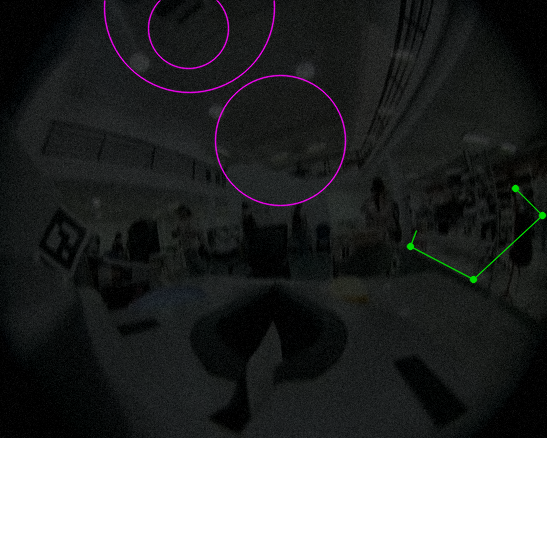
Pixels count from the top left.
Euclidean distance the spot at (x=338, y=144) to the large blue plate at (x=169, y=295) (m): 9.04
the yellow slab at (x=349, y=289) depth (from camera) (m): 0.32
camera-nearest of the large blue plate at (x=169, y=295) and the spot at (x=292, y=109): large blue plate at (x=169, y=295)
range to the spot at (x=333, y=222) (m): 5.48
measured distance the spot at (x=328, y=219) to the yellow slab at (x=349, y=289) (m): 3.77
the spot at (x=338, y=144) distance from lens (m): 6.75
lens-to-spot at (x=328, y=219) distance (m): 3.80
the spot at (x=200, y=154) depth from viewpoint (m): 4.24
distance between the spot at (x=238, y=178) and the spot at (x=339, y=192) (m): 4.34
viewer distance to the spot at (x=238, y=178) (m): 4.78
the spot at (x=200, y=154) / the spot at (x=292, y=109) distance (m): 4.21
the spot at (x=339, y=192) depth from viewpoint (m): 5.43
